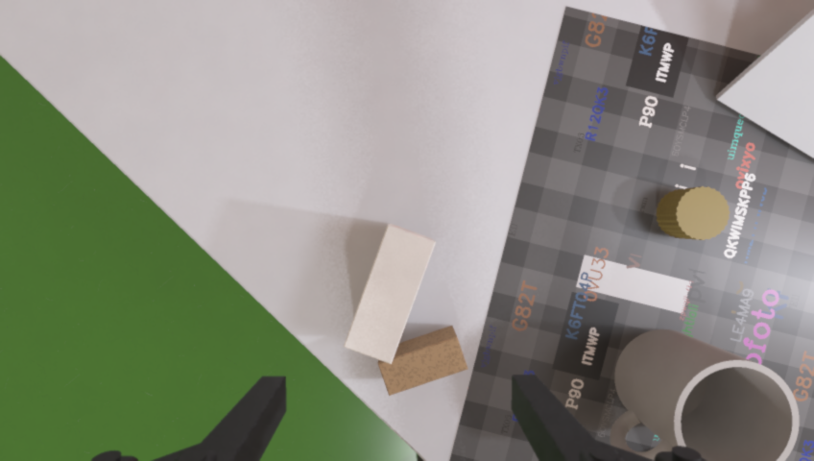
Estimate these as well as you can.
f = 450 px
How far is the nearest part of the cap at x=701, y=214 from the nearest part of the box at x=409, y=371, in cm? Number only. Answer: 17
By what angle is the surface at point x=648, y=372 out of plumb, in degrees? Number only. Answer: 0
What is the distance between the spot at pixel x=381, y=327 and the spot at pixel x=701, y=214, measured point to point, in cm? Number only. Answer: 23
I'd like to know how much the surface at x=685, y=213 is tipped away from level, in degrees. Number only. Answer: 0
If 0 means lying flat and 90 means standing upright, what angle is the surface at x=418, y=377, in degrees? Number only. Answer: 0
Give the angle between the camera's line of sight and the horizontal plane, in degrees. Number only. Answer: 89
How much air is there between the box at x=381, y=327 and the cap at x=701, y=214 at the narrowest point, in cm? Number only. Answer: 17
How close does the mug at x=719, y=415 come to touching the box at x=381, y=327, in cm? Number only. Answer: 16
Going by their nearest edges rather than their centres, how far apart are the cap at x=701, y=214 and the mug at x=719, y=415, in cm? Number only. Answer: 7
